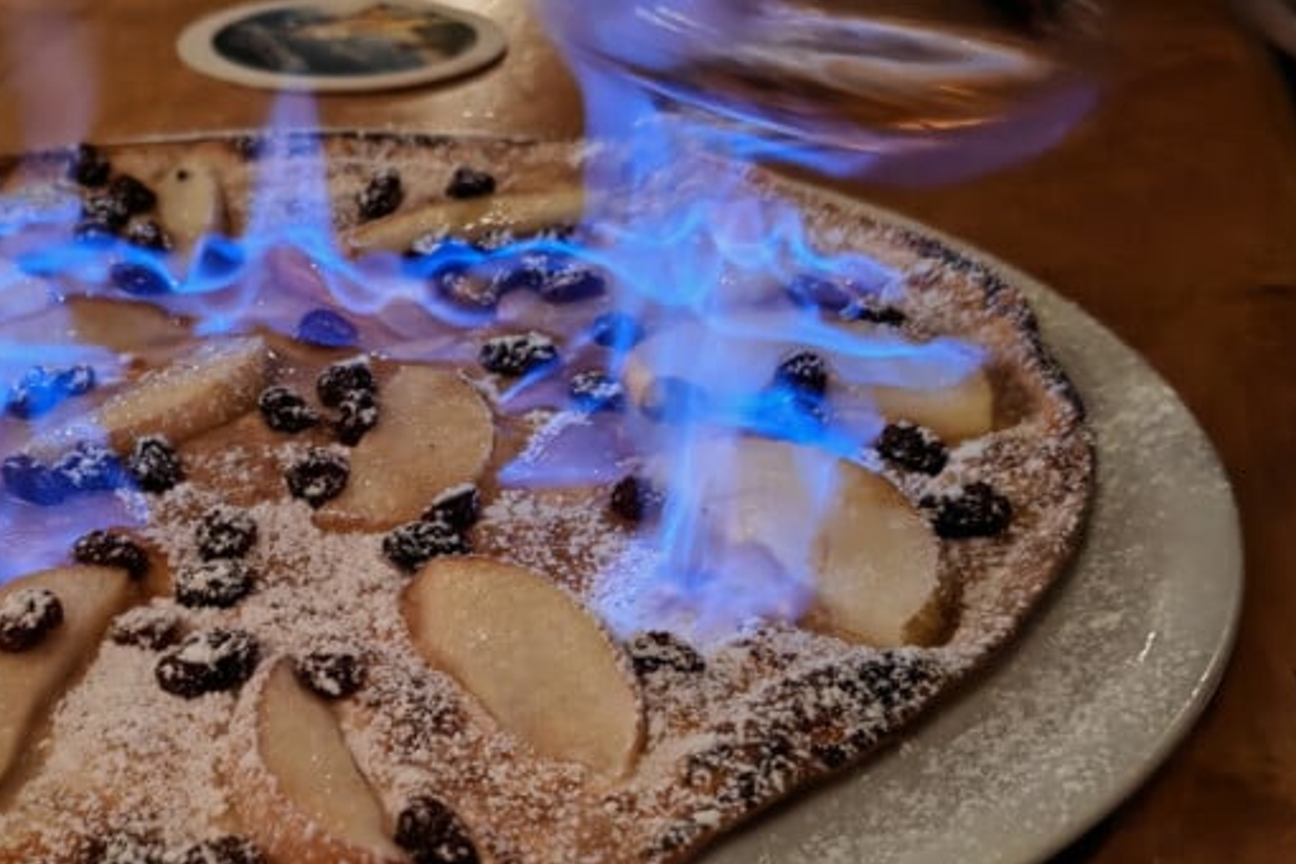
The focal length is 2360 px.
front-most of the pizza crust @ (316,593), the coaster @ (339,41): the pizza crust
